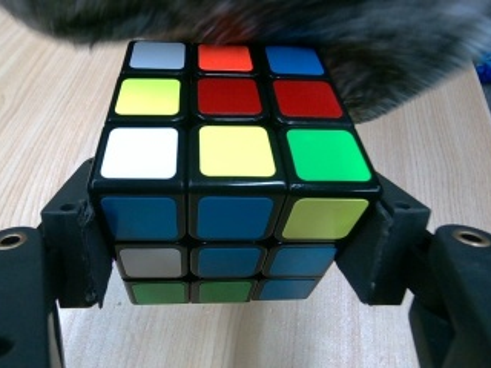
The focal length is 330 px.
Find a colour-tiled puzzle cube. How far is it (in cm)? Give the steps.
Pixel: (235, 184)
Opposite edges: (92, 173), (373, 173)
Apparent size = 373 - 92 = 281 px
Real size ≈ 6.3 cm
Depth = focal length * real size / apparent size = 330 * 6.3 / 281 = 7.4 cm
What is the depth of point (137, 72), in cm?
9.2
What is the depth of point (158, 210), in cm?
7.6
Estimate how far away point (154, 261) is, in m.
0.091
